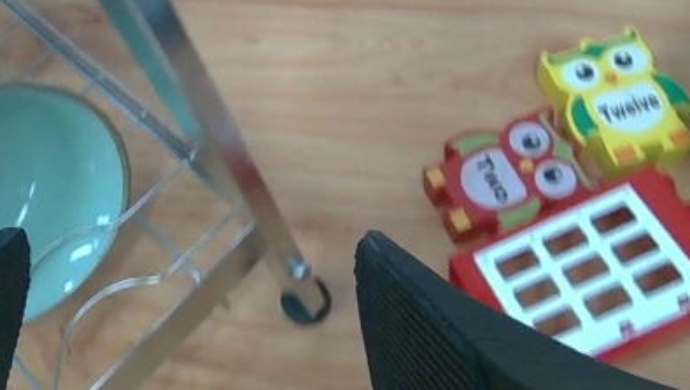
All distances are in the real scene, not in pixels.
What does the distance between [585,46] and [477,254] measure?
13.1cm

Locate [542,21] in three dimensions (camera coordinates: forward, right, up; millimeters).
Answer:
(423, 104, 94)

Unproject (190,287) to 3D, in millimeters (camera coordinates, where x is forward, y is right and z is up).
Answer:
(374, -78, -47)

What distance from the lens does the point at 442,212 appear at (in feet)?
1.207

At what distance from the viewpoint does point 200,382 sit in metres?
0.353

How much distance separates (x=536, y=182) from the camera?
1.183 feet

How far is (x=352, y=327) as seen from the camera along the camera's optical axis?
358 mm

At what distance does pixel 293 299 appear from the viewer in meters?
0.356

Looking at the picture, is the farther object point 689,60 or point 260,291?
point 689,60

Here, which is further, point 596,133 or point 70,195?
point 596,133

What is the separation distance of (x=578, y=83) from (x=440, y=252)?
4.18 inches

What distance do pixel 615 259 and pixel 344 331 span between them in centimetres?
11.9

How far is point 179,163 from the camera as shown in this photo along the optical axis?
1.329 ft

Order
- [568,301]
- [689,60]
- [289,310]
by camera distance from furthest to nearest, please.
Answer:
[689,60]
[289,310]
[568,301]

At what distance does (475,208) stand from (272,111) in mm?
126

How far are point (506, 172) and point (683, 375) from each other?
10.8 centimetres

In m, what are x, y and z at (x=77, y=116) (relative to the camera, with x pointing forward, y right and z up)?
(0.323, -0.120, 0.035)

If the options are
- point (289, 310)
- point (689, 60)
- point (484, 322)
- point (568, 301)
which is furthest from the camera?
point (689, 60)

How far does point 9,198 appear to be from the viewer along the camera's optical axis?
1.056ft

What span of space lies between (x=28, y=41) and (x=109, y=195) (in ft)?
0.611

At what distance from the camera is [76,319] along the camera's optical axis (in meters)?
0.371

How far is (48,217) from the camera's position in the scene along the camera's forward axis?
331 millimetres

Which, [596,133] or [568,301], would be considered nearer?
[568,301]
